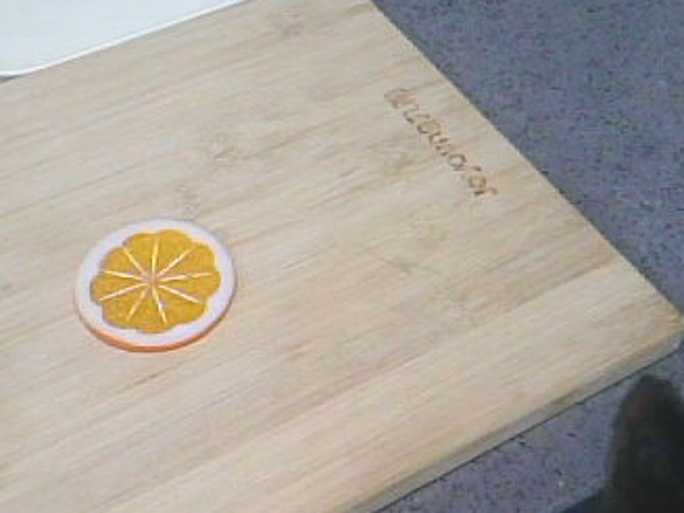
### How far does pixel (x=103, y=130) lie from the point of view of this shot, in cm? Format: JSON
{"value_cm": 41.5}

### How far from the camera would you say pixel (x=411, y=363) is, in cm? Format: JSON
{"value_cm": 35.0}

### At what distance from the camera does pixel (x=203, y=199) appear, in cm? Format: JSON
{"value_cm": 39.4}

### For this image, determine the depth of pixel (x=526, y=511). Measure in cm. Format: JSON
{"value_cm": 33.3}

